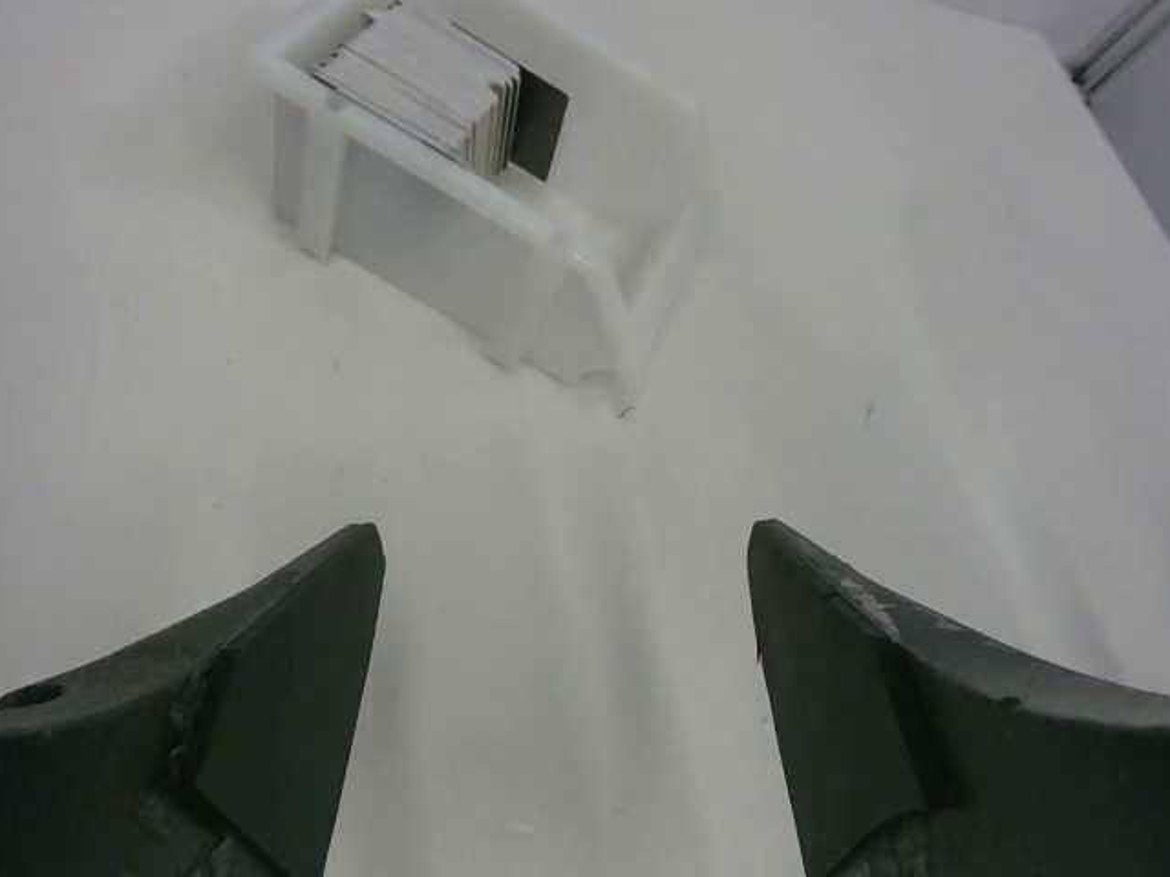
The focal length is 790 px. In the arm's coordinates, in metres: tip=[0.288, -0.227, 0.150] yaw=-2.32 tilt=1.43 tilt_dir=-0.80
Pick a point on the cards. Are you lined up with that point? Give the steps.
Cards: pixel (425, 83)
Going straight down, the gripper lands at: (423, 699)
Offset right in the picture: about -0.034 m
Offset up in the picture: about 0.192 m
Picture right, in the arm's axes = (cos(yaw), sin(yaw)) = (cos(-2.32), sin(-2.32)) = (-0.681, -0.732)
Picture up, in the arm's axes = (-sin(yaw), cos(yaw)) = (0.732, -0.681)
Move = offset right * picture right + offset up * picture up = -0.034 * (-0.681, -0.732) + 0.192 * (0.732, -0.681) = (0.164, -0.106) m
Target = tip + move = (0.288, -0.227) + (0.164, -0.106) = (0.452, -0.333) m
Length of the move = sqrt(0.164^2 + (-0.106)^2) = 0.195 m
Lined up (within 0.02 m)? 0.195 >= 0.02, so no
